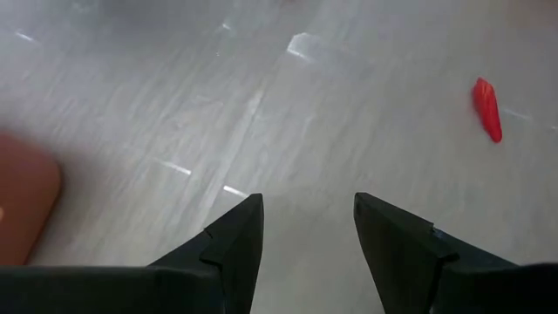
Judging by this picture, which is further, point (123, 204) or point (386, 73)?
point (386, 73)

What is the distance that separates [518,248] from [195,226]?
0.902 ft

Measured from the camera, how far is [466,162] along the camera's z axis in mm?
251

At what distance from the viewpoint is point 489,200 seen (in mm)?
246

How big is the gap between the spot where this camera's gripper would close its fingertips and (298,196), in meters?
0.132

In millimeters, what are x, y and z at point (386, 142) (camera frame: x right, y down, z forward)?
(94, -15, 251)

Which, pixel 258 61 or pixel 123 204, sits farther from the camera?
pixel 258 61

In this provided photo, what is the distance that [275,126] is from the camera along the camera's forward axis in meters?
0.250

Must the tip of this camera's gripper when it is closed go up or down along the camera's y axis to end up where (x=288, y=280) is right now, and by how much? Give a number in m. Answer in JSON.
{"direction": "down", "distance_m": 0.079}

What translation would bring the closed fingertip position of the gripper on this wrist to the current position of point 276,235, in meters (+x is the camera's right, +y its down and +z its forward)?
(-0.014, 0.044, 0.125)

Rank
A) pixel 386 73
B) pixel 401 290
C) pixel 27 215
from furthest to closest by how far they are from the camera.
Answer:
pixel 386 73
pixel 27 215
pixel 401 290

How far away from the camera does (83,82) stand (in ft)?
0.822

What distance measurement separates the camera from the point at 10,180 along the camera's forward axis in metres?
0.182

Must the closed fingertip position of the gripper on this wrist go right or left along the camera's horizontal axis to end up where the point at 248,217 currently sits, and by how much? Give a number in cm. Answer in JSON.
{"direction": "left", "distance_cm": 1.9}

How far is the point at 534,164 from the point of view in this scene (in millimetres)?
253

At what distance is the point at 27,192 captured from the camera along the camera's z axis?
198mm

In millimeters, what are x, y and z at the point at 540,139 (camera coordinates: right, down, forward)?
(238, -18, 257)

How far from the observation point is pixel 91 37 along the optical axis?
0.258 m

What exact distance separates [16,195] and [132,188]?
7.2cm

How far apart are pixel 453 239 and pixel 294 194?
0.178m

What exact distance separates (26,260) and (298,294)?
0.721 feet

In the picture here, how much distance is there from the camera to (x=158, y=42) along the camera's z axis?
0.260 meters

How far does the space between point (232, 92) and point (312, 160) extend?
0.309 feet

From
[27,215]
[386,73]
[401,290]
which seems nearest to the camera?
[401,290]

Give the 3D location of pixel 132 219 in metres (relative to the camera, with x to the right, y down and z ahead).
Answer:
(-0.123, 0.049, 0.232)

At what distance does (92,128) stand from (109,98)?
1.20 inches
